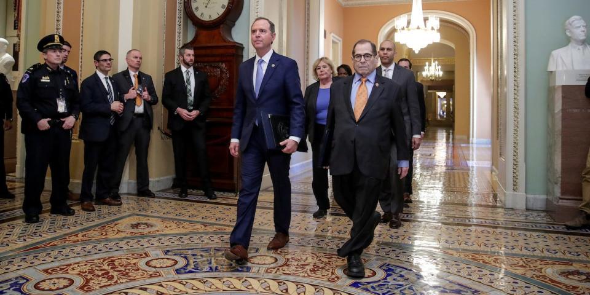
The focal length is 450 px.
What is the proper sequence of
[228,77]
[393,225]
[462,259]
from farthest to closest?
[228,77], [393,225], [462,259]

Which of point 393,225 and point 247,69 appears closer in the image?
point 247,69

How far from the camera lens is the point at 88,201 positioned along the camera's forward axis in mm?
4449

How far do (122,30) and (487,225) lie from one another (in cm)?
442

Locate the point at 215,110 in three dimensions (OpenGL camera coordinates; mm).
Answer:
(-997, 466, -5672)

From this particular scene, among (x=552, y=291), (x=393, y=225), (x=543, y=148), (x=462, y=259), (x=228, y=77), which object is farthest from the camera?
(x=228, y=77)

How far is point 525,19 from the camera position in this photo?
477cm

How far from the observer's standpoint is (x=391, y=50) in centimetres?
396

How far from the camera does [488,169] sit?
8.22m

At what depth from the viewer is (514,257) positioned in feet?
10.00

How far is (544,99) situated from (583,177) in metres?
1.11

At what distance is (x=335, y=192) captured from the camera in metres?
2.73

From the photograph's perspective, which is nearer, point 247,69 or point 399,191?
point 247,69

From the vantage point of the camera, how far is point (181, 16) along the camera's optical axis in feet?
19.6

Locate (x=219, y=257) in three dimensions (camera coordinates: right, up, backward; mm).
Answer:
(-493, -716, -2938)

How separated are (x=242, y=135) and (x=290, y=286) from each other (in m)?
1.02

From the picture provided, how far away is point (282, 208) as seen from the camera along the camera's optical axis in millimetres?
3178

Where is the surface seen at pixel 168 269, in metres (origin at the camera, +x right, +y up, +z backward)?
(-0.75, -0.72, -2.67)

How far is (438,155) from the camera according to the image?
10727 millimetres

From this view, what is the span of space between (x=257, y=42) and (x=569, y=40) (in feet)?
11.7

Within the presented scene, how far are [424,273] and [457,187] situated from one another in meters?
3.82

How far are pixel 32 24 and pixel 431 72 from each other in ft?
60.9

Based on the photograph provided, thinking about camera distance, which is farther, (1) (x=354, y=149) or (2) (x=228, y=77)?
(2) (x=228, y=77)
